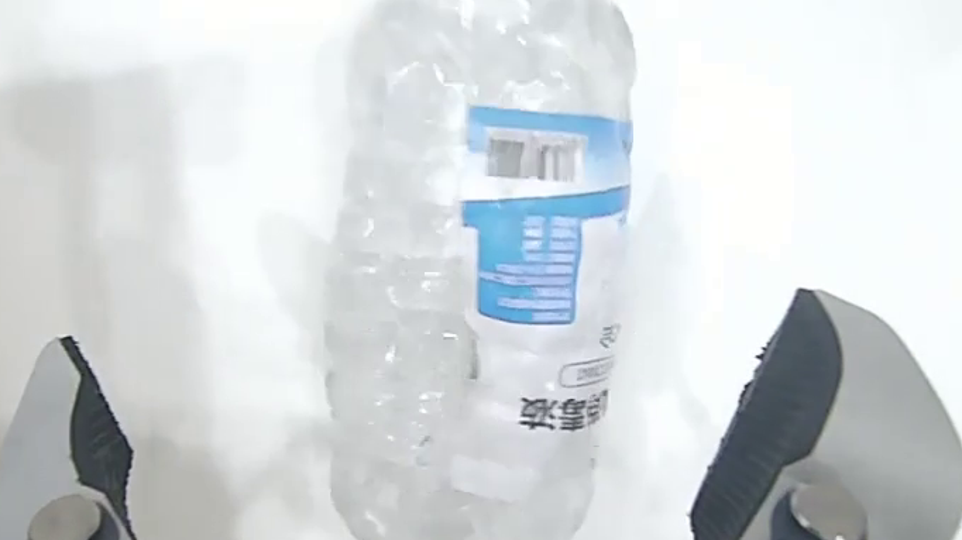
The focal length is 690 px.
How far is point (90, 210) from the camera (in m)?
0.22
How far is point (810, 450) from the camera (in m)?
0.08
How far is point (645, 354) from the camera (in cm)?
20.6
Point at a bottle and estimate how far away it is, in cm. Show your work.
Location: (471, 330)
Opposite edges: (326, 313), (619, 331)
Apparent size = √((619 - 326)² + (331 - 313)²) = 294 px
True size ≈ 7.4 cm
Distance = focal length · true size / apparent size = 690 · 7.4 / 294 = 17.4 cm
